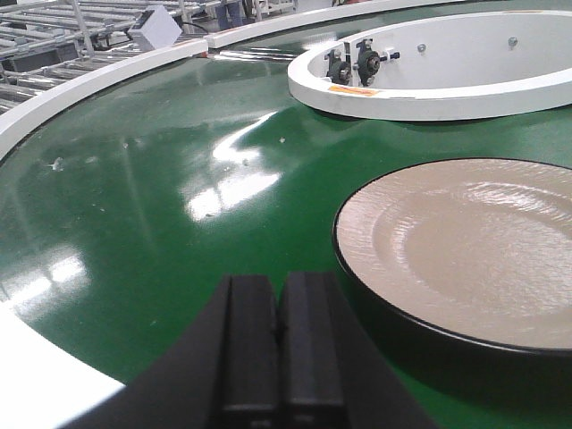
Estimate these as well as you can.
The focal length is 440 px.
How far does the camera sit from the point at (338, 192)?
0.47 m.
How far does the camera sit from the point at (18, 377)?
0.30 m.
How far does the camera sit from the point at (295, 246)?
0.40 m.
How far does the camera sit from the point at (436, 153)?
0.52 m.
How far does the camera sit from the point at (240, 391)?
0.08 m.
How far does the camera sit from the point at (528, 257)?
0.31 m.
